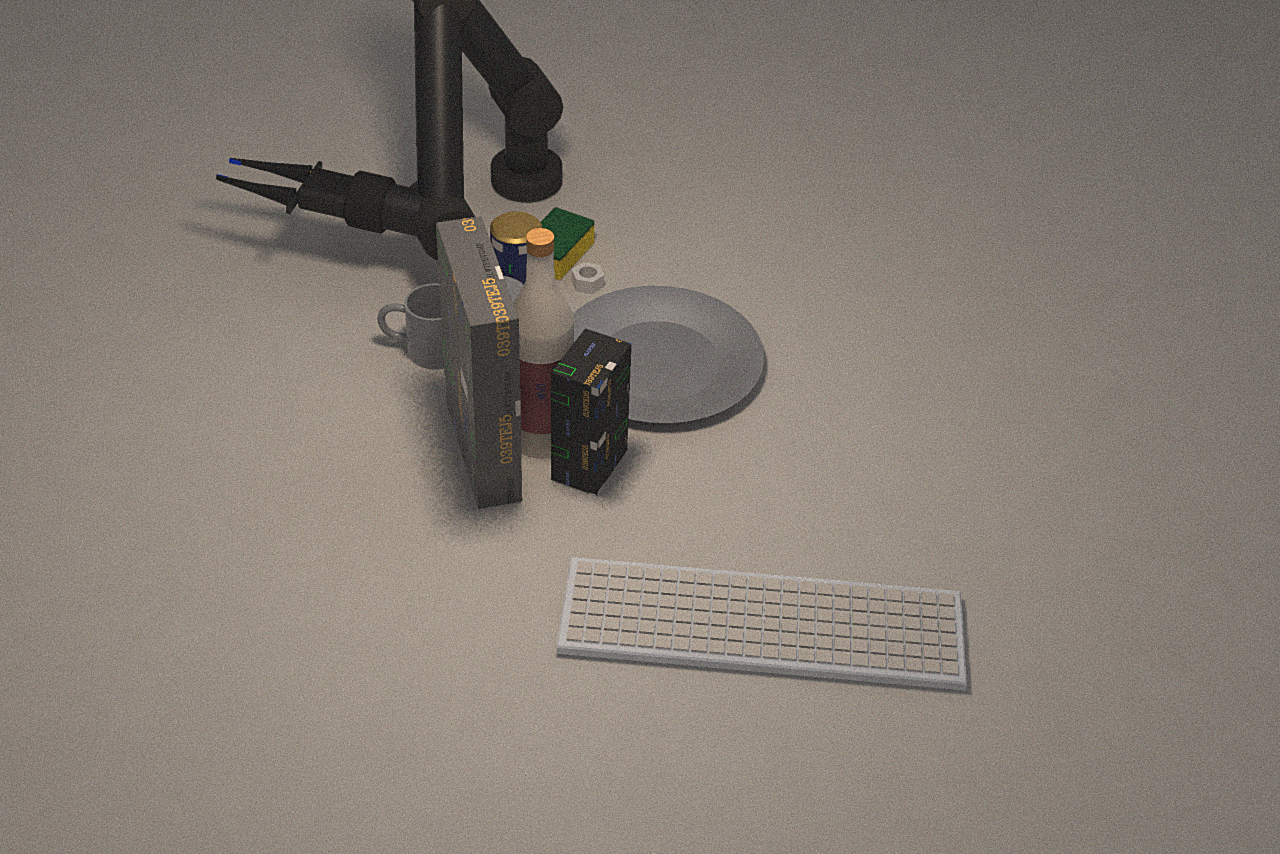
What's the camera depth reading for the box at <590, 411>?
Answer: 1.91 meters
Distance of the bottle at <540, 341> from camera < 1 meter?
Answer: no
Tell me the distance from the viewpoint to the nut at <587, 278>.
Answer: 2.26 meters
